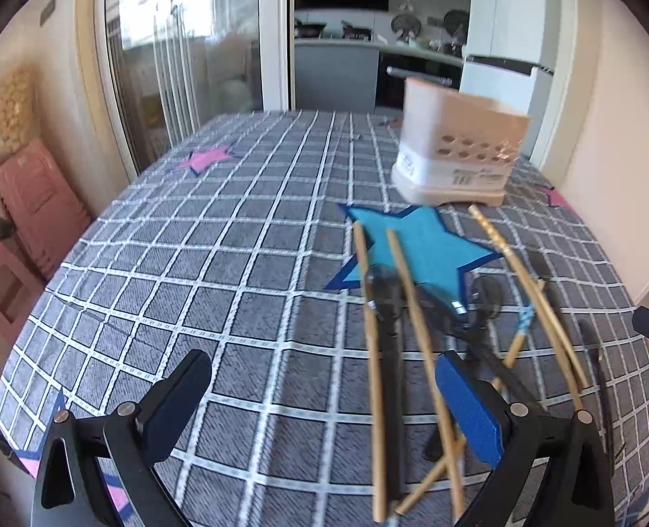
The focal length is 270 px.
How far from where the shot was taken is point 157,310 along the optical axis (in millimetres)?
181

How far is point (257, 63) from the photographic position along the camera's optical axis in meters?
0.579

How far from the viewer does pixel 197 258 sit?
0.221m

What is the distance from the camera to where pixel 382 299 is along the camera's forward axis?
19.2cm

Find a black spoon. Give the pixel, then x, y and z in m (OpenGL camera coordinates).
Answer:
[387,321], at (0.044, -0.040, -0.180)

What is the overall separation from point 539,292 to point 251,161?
38.4 centimetres

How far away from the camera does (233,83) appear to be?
63.5 centimetres

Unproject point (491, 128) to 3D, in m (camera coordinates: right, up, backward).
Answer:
(0.173, 0.143, -0.215)

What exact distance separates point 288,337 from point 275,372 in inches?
1.01

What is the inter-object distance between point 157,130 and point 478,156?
3.180ft

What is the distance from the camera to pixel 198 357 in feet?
0.286

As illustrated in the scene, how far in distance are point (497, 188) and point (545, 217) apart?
10.6 centimetres

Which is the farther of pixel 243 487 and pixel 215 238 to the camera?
pixel 215 238

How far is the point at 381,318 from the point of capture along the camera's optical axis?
0.594 ft

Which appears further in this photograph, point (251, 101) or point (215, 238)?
point (251, 101)

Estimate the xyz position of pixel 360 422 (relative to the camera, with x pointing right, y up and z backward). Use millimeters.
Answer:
(21, -90, -133)

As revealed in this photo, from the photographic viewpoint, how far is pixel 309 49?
1503mm

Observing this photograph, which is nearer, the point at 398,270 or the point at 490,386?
the point at 490,386
